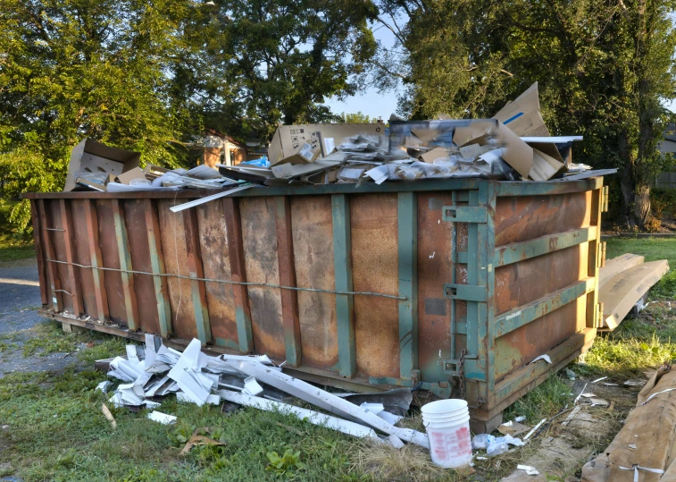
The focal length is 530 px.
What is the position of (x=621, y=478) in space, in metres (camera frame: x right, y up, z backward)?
(1.34, -1.12, -2.51)

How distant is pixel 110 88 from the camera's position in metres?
12.8

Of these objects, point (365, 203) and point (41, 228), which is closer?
point (365, 203)

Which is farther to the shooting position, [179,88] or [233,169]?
[179,88]

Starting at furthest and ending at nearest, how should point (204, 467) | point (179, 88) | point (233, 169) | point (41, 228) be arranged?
point (179, 88), point (41, 228), point (233, 169), point (204, 467)

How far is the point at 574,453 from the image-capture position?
3053 millimetres

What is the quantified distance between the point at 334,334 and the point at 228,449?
1.06 meters

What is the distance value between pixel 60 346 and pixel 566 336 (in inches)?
203

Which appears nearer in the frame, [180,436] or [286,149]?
[180,436]

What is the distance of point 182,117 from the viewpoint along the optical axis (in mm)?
15961

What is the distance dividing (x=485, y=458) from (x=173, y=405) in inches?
89.3

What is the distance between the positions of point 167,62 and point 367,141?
12738 mm

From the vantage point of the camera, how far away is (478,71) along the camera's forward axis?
15242 mm

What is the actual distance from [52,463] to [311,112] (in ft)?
69.8

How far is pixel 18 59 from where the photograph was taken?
12.6 m

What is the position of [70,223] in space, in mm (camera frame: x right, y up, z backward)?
(-3072, 205, -6102)

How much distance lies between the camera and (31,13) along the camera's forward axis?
43.6 feet

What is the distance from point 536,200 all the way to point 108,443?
10.7 ft

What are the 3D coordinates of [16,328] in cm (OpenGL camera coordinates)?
(-409, -111, -678)

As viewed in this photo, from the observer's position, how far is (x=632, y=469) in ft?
8.32

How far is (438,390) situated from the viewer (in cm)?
336

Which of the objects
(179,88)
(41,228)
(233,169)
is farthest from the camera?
(179,88)

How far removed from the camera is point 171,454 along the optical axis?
130 inches
